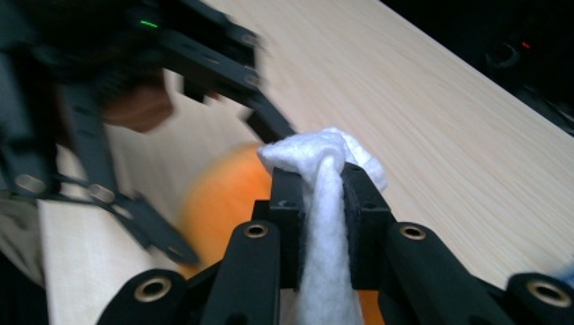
If I drew a straight line from the white wet wipe seen at (325, 224) to point (62, 22), how long would it be? Don't use digits. twelve centimetres
quick q: point (248, 48) farther from cam than point (450, 221)? nope
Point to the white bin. not visible
Which is nearer in depth, point (367, 95) or point (249, 77)? point (249, 77)
